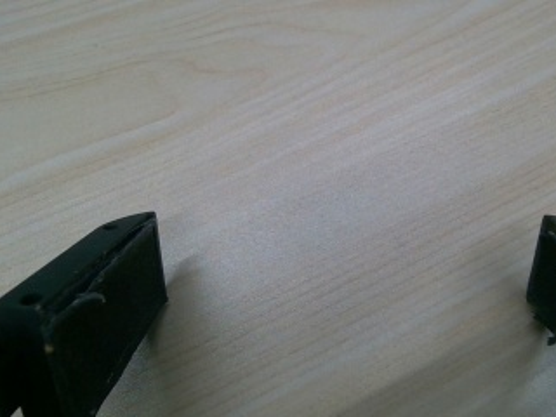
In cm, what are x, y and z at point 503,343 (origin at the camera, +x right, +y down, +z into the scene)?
(5.5, 3.3, 8.7)

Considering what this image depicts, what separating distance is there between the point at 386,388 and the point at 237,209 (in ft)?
0.199

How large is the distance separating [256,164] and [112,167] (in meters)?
0.045

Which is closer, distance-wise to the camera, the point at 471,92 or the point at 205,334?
the point at 205,334

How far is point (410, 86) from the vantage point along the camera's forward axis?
0.408ft

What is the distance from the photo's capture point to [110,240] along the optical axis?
0.248 feet

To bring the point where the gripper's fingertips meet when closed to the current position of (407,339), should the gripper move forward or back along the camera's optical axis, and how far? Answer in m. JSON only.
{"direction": "back", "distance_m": 0.023}

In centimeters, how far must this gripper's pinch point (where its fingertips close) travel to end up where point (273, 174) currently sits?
2.7

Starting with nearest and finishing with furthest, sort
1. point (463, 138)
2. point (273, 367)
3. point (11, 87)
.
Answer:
point (273, 367) → point (463, 138) → point (11, 87)

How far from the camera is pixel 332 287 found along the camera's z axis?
3.82 inches

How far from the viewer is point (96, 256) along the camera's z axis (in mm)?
70

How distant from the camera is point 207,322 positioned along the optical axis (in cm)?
9.7

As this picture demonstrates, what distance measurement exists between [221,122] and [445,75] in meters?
0.078

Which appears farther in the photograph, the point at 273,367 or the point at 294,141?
the point at 294,141

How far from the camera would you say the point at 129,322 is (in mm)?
77

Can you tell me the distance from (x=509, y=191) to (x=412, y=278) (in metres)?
0.041

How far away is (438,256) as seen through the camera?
0.098 meters

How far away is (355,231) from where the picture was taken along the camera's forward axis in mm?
103

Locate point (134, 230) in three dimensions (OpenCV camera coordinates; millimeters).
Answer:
(-30, 5, 81)

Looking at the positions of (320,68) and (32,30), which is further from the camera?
(32,30)

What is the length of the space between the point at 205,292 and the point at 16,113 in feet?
0.305

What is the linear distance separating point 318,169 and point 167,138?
0.162ft

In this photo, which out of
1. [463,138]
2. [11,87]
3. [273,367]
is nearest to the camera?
[273,367]

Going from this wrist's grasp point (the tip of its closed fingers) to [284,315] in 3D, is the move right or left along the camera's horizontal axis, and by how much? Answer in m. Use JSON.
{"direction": "left", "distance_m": 0.018}

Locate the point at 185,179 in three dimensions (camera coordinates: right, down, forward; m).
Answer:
(-0.028, -0.009, 0.116)

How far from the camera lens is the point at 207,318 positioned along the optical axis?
9.7 cm

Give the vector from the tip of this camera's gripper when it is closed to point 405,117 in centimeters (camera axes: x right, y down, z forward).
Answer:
(2.2, -3.7, 0.7)
